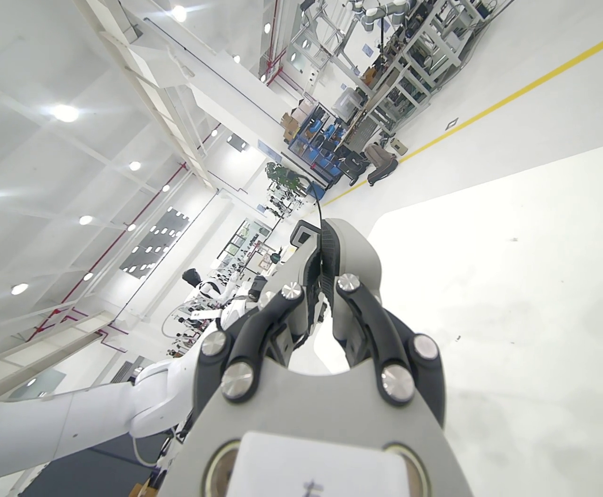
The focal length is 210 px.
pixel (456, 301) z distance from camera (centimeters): 40.8
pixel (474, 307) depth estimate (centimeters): 37.5
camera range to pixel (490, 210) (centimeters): 46.3
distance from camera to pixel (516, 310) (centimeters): 32.3
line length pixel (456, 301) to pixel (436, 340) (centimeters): 8.3
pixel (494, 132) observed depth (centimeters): 160.0
